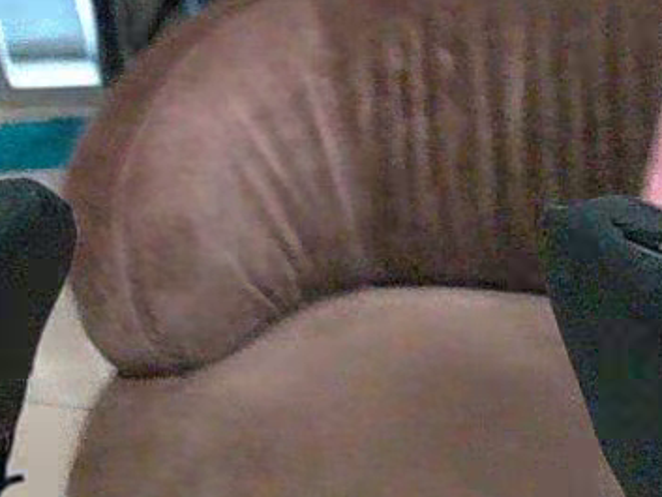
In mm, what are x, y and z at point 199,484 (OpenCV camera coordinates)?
(-110, 196, 651)

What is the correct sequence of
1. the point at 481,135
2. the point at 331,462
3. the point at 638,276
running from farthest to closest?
the point at 481,135
the point at 331,462
the point at 638,276

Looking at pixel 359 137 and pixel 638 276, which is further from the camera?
pixel 359 137

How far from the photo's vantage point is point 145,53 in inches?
31.68

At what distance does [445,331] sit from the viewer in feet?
2.647

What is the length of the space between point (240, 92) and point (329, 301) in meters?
0.257

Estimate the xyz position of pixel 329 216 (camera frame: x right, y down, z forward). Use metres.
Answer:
(-0.001, -0.035, 0.844)

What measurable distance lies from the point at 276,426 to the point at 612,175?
40.5cm

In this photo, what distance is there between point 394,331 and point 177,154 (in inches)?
11.33

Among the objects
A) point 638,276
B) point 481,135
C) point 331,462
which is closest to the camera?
point 638,276

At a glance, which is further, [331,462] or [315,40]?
[315,40]

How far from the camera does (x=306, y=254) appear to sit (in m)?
0.846

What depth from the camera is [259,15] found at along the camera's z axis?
809mm

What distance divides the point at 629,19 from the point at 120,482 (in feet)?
2.105

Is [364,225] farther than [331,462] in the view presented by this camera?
Yes

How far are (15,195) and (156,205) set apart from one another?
64.7cm

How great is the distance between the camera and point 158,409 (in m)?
0.742

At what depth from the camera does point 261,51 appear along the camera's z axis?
796 mm

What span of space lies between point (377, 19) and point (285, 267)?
0.937 feet

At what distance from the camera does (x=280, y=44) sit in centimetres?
80.3

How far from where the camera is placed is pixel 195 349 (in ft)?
2.551

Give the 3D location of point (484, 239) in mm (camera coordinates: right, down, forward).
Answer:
(165, -11, 845)

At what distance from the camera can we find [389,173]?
0.834m
